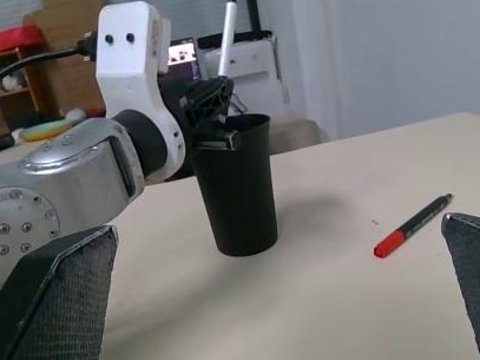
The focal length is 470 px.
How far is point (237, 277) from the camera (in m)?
0.383
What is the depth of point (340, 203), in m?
0.475
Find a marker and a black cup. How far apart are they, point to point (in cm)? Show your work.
Marker: at (432, 211), depth ≈ 40.9 cm
Black cup: at (232, 177), depth ≈ 38.3 cm
Offset across the image ≈ 17.8 cm
Depth offset = 40.9 - 38.3 = 2.6 cm
Distance = √(offset across the image² + depth offset²) = √(17.8² + 2.6²) = 18.0 cm
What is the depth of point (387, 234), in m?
0.398
